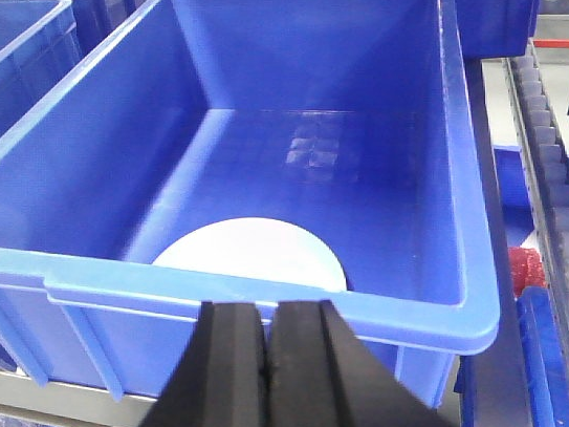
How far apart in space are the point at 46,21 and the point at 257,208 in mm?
325

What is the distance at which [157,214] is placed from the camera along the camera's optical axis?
0.565 metres

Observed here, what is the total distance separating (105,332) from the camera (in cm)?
33.5

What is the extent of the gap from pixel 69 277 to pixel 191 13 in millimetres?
469

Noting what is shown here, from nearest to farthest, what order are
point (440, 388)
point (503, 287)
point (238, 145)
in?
1. point (440, 388)
2. point (503, 287)
3. point (238, 145)

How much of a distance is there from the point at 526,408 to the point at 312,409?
1.162 ft

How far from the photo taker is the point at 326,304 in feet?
0.364

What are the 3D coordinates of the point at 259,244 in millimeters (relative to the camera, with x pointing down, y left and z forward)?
(29, 24, 486)

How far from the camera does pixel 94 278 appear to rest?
0.290 metres

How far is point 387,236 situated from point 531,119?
0.938ft

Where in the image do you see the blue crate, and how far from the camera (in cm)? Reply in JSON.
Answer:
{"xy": [453, 171], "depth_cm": 33.1}

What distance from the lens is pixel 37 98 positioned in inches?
22.32

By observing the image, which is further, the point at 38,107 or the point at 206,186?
the point at 206,186

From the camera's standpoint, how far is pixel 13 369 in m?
0.471

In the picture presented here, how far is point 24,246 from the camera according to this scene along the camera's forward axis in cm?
41.4

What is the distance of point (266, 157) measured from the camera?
63.5 centimetres

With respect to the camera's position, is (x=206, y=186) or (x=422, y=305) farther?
(x=206, y=186)

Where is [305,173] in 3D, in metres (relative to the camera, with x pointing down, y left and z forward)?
(-0.047, -0.024, 0.606)
